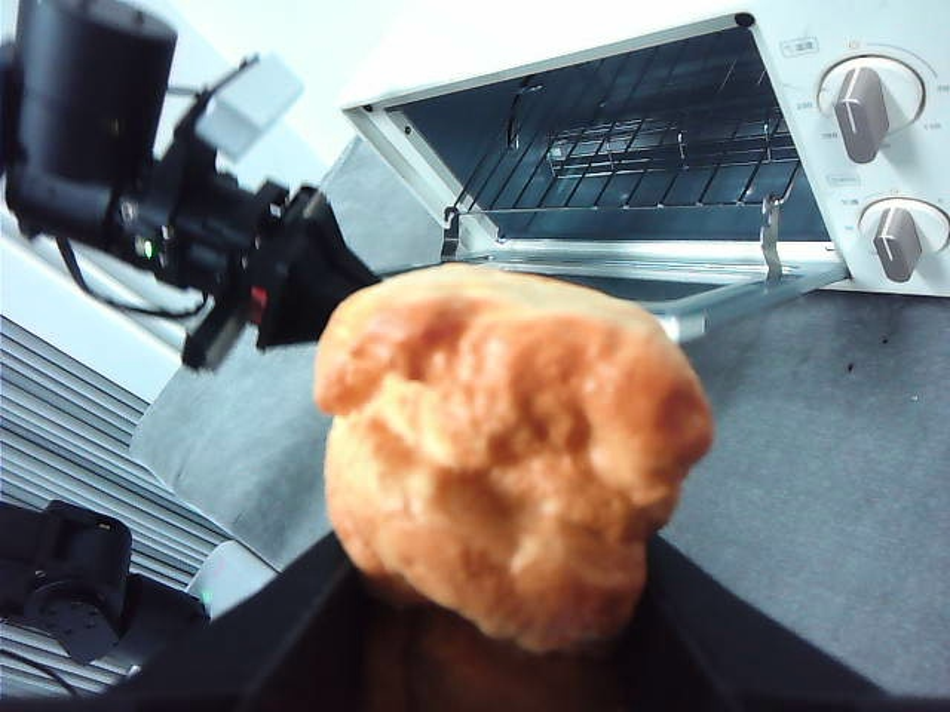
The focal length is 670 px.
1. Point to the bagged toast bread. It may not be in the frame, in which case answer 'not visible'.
not visible
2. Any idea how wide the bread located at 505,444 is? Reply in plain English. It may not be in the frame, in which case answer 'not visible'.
Around 1.9in across.
